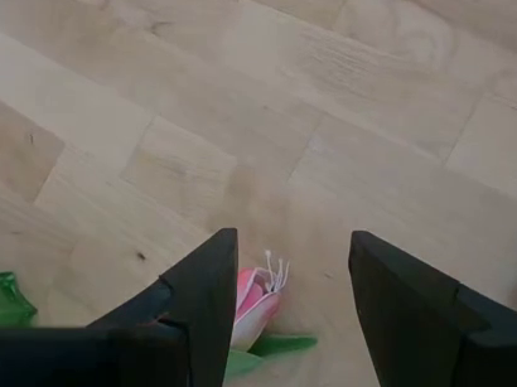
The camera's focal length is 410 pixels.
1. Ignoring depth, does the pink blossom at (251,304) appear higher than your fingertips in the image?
No.
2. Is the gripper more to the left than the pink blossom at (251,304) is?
No
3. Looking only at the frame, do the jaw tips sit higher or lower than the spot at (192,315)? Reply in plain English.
The jaw tips are higher in the frame.
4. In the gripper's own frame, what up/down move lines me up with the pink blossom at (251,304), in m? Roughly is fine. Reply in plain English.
In the gripper frame, the vertical correction needed to align with the pink blossom at (251,304) is 0.08 m down.
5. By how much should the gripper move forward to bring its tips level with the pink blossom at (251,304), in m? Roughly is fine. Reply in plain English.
The axial distance from the jaws to the pink blossom at (251,304) is 0.07 m.
